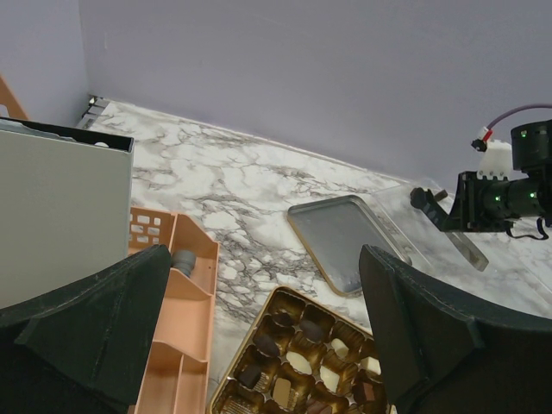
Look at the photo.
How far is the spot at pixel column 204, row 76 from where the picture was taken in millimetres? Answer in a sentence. The camera is 661 millimeters from the spot at pixel column 204, row 76.
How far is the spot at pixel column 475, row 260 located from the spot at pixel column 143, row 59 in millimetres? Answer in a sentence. I get 768 millimeters.
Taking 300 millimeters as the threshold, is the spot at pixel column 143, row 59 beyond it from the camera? Yes
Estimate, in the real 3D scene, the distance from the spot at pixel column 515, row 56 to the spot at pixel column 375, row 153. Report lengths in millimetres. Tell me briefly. Around 307 millimeters, point to point.
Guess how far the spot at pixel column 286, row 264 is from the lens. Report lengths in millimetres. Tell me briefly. Roughly 536 millimeters from the viewpoint.
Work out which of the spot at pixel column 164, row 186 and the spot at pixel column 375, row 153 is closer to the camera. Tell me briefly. The spot at pixel column 164, row 186, I think.
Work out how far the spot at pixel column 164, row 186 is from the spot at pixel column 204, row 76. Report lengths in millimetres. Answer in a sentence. It's about 247 millimeters.
